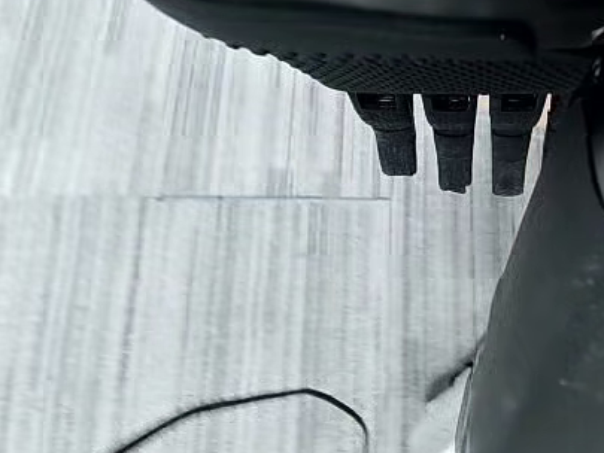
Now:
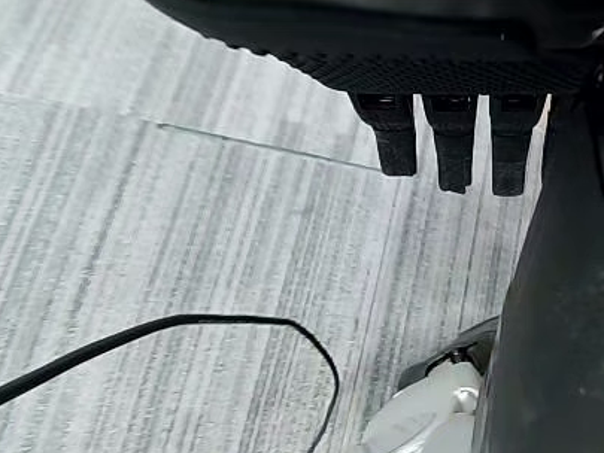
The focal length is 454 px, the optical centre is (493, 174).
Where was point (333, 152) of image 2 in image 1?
[323, 191]
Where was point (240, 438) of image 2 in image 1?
out of view
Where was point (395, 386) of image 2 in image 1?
[424, 400]
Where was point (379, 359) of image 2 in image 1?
[405, 377]
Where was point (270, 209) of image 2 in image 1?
[276, 256]
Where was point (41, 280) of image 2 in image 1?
[85, 365]
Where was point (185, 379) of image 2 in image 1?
[232, 427]
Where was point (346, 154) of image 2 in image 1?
[336, 190]
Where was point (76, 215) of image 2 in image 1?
[102, 297]
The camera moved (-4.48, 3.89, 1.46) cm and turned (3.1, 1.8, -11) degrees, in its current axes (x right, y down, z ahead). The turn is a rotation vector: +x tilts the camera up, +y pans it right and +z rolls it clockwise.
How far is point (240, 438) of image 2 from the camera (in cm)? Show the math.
In image 1: out of view, so can't triangulate
Depth ≈ 51.5 cm
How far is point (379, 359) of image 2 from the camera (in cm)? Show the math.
In image 1: (405, 377)
Lens distortion: small
With the camera's turn undone = (405, 377) rotated by (-3.1, -1.8, 11) degrees = (347, 386)
Parallax in x = 347 - 379 = -32 px
Pixels from centre = 347 - 493 = -146 px
Depth = (focal length × move right - pixels from centre × move ahead) / parallax = (454 × (-4.48) - (-146) × 1.46) / (-32) = (-2033.92 - (-213.16)) / (-32) = -1820.76 / (-32) = 56.9 cm
